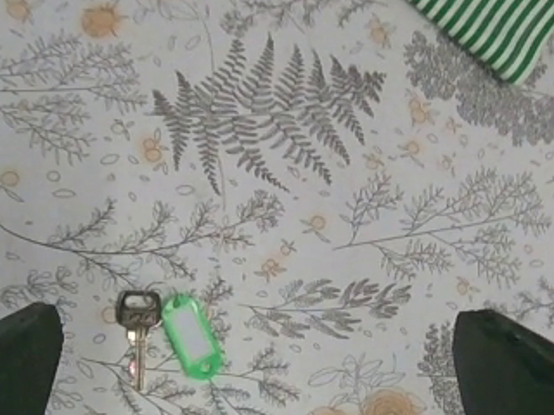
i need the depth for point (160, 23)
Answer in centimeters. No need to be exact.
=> 41 cm
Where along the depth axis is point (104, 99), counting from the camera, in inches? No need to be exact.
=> 15 in
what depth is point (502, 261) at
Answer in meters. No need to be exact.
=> 0.45 m
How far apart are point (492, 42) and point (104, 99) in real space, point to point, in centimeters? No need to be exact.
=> 27 cm
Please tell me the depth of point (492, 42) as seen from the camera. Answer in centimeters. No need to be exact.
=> 47 cm
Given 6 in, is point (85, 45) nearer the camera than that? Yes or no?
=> No
